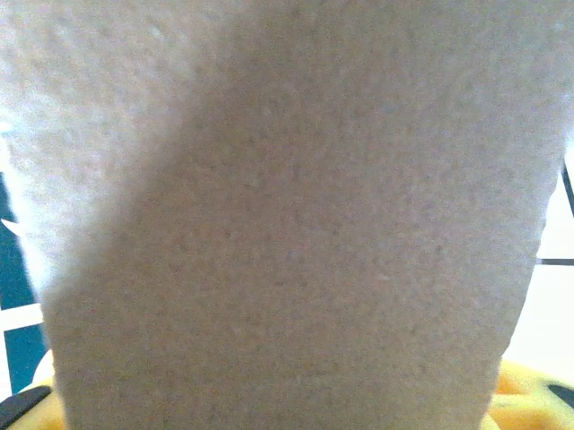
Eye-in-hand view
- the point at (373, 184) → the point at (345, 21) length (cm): 2
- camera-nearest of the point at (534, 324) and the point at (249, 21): point at (249, 21)
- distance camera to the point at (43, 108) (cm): 5
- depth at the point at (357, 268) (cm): 6
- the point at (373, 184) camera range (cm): 5
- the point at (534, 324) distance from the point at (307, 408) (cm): 21
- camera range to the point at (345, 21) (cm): 5
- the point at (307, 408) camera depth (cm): 6
